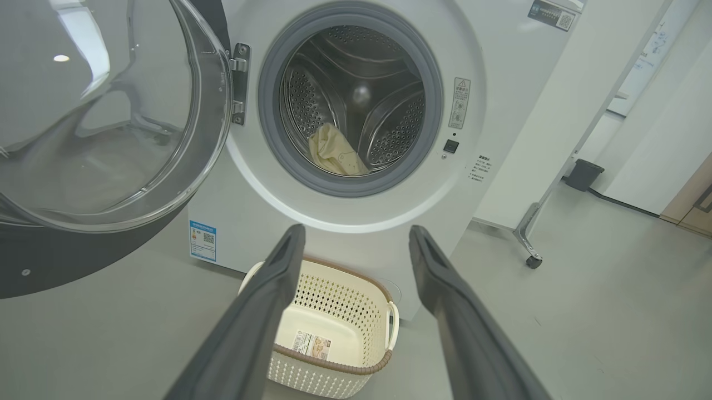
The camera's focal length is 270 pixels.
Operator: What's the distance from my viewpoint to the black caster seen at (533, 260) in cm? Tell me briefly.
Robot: It's roughly 115.6 centimetres from the lens.
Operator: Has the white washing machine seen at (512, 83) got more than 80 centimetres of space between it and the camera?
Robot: No
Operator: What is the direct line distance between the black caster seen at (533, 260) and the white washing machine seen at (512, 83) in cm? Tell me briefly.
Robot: I get 100.9 centimetres.
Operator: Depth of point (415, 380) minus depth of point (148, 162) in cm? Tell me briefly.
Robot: Around 22.8 centimetres, I think.
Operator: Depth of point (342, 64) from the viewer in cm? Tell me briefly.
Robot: 77.5 centimetres from the camera.
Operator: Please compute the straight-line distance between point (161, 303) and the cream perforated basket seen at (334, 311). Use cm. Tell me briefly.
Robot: That's roughly 38.1 centimetres.
